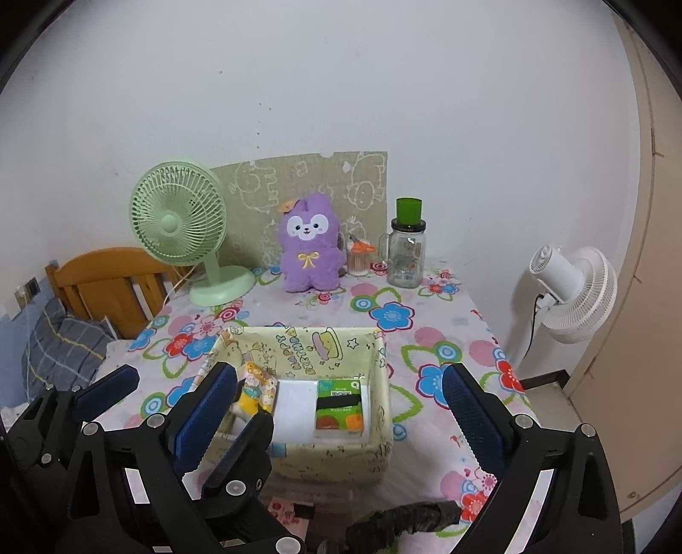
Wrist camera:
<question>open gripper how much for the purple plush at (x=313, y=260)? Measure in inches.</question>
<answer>4.7</answer>
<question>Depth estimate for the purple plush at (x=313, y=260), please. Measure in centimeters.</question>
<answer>53.1</answer>
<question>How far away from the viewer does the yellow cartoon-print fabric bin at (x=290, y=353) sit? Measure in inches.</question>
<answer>12.2</answer>
